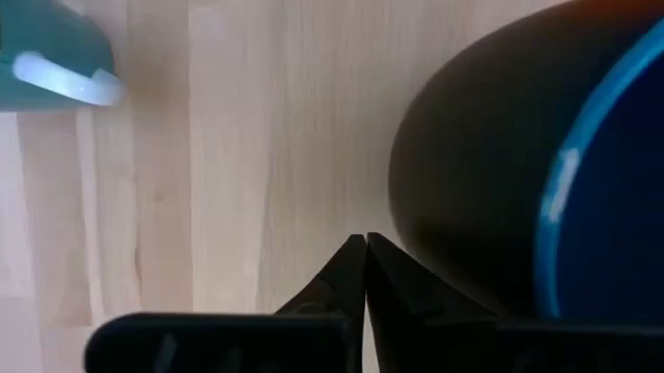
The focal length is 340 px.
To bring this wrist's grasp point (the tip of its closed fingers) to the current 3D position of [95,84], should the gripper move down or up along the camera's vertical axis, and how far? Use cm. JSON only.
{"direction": "up", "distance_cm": 8.3}

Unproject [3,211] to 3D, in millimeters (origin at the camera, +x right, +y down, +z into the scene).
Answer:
(-290, 19, 291)

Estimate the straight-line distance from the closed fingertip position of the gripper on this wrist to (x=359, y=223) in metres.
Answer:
0.21

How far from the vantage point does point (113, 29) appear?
27.3cm

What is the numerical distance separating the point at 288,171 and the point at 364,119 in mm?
82

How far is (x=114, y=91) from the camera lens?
21.6cm

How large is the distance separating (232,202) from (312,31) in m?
0.17

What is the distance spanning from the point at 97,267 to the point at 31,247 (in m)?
0.06

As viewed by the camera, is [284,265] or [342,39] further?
[284,265]

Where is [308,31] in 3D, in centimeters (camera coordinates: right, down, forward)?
(-2.2, -13.5, 28.3)

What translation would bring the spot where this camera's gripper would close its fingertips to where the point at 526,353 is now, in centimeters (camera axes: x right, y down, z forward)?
(1.0, -0.2, -7.4)

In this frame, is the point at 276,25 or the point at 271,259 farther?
the point at 271,259

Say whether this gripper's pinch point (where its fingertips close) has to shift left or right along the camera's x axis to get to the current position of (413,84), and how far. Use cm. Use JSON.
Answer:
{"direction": "right", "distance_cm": 5.9}

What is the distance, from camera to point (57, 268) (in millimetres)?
303

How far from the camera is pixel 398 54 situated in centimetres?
29.1

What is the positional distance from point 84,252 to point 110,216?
0.04m

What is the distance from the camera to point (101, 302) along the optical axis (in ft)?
1.02

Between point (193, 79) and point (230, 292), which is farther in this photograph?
point (230, 292)

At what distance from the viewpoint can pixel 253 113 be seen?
292 mm

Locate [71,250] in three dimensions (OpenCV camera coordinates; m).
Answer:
(-0.239, 0.054, 0.301)

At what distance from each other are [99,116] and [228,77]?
0.379 feet

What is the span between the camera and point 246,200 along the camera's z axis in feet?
1.00

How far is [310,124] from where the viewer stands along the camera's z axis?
296 mm

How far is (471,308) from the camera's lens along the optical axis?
6.0cm

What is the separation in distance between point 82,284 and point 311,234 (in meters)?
0.22
